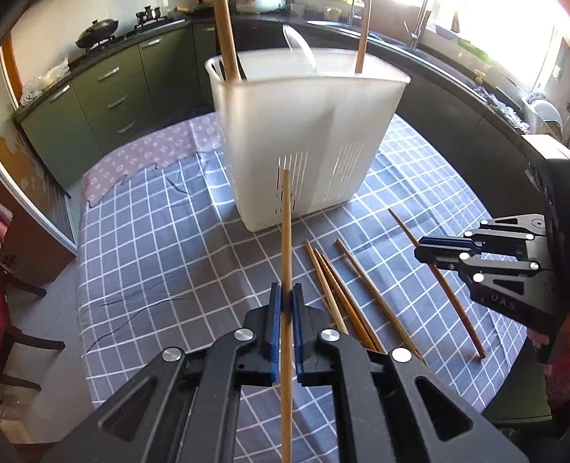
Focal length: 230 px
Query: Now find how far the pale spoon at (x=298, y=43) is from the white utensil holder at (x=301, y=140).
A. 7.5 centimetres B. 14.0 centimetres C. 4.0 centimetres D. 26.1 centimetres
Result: A
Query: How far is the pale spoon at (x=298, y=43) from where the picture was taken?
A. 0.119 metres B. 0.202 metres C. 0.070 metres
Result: A
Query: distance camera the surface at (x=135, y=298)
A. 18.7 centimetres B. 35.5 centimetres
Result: A
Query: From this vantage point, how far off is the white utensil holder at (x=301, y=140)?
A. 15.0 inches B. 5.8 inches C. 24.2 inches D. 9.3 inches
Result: B
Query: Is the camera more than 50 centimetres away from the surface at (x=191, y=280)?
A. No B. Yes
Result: A
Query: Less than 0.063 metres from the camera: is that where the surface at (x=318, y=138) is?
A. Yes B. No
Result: B
